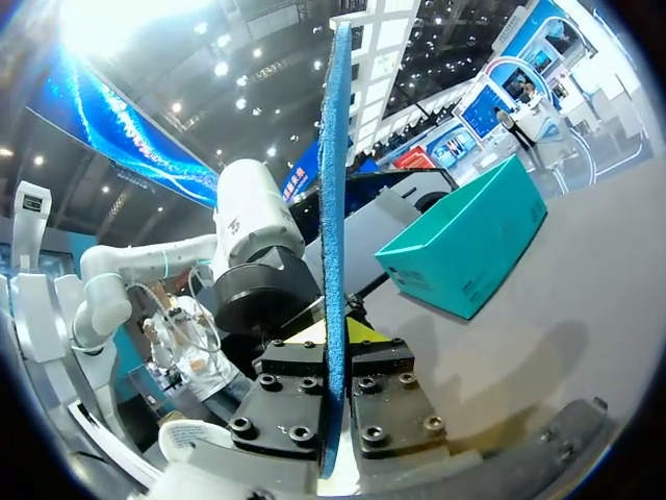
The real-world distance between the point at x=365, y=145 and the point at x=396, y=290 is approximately 7.3 m.
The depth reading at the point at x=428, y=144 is 6.4 m.
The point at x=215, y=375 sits 1.1 m from the camera.
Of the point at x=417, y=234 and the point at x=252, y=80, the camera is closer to the point at x=417, y=234.
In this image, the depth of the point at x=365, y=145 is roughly 7.1 m.
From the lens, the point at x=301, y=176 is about 6.7 m away.
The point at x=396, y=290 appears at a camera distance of 0.7 m.
